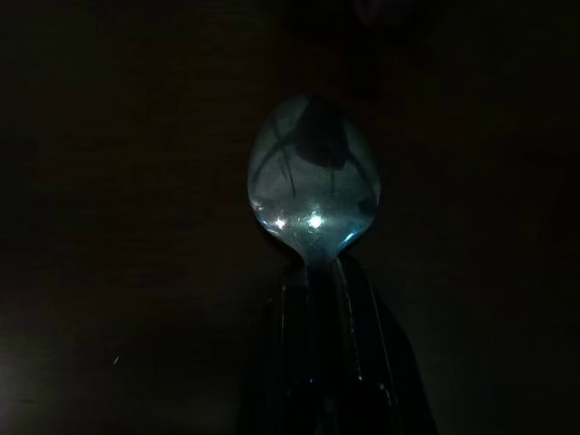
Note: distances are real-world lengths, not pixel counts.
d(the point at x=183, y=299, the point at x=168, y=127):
5 cm
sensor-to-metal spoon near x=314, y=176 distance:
10 cm
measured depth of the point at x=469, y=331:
10 cm
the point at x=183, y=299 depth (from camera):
9 cm
